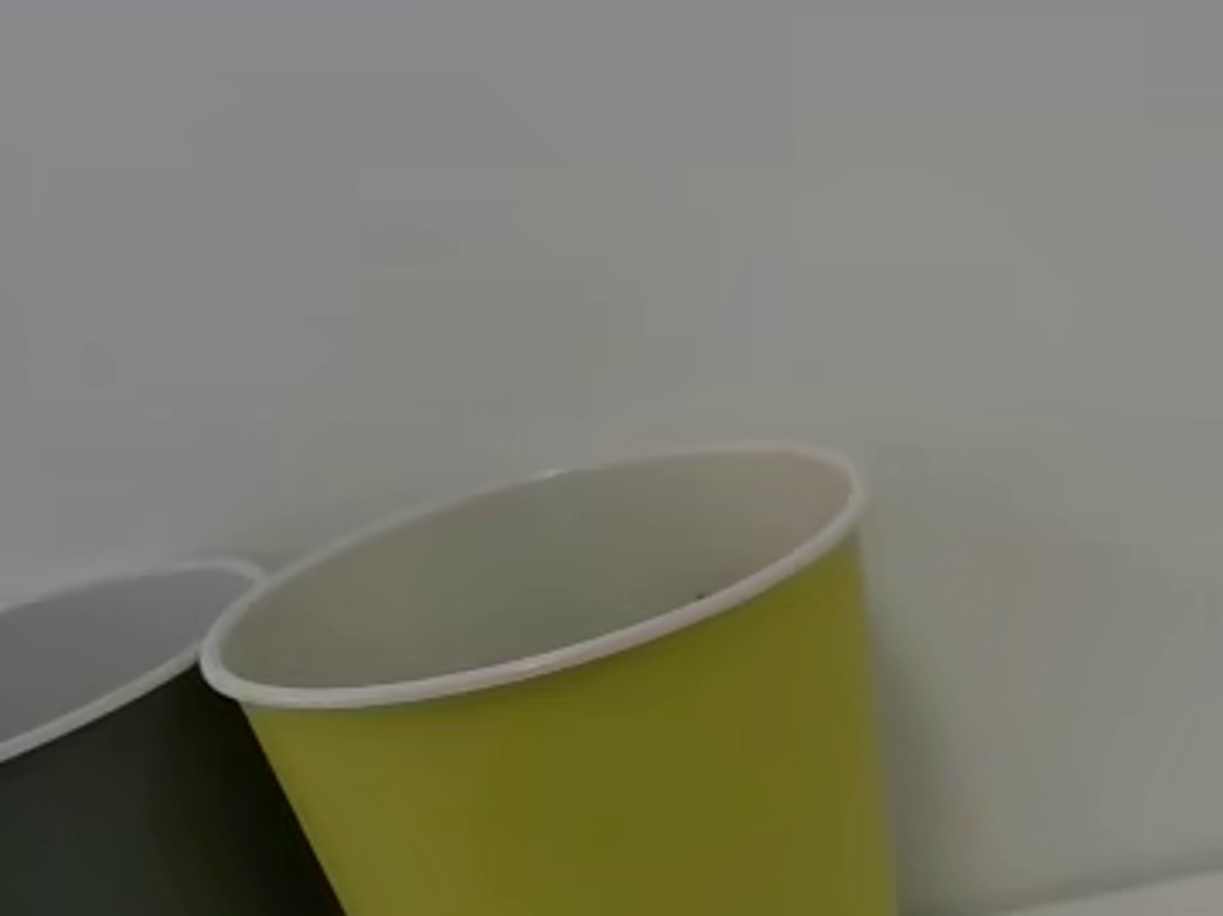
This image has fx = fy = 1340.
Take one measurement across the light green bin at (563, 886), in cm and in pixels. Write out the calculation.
True span ~ 16.8 cm
Opposite edges: (344, 907), (890, 856)
Span in the image = sqrt((890 - 344)**2 + (907 - 856)**2) = 548 px
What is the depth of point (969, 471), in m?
0.504
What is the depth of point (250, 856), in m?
0.436
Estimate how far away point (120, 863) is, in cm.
39.1
